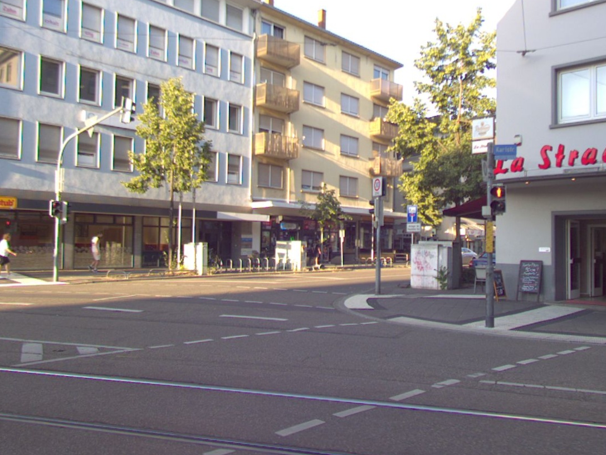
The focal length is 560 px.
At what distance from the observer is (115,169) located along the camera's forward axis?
95.0 feet

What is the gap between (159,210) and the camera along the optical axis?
30491 millimetres

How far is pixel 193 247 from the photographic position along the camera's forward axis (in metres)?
27.2

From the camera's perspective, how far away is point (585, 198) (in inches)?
562

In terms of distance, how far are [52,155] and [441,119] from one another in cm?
1801

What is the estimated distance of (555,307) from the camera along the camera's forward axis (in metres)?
14.0

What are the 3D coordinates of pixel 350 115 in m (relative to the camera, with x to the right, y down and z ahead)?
(3.71, -8.39, 42.40)

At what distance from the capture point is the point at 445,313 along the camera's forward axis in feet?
43.1

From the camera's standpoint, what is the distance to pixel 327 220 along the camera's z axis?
3289cm

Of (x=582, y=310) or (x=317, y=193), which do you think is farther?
(x=317, y=193)

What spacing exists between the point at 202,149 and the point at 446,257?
1817 centimetres

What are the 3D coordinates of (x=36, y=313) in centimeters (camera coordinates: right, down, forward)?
(-561, 176, 1204)

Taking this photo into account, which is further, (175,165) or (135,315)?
(175,165)

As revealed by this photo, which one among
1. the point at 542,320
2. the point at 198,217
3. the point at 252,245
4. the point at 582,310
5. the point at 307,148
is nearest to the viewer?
the point at 542,320

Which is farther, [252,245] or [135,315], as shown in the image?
[252,245]

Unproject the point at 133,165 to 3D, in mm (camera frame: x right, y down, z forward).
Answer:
(-8788, -3130, 29446)

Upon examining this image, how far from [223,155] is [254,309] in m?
21.0

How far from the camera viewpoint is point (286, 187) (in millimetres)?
37287

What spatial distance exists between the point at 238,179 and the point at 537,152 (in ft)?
72.5

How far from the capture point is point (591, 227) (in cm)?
1612

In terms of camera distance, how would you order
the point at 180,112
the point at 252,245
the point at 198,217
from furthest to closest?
1. the point at 252,245
2. the point at 198,217
3. the point at 180,112

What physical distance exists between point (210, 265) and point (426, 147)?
1182 cm

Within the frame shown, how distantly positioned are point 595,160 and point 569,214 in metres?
2.16
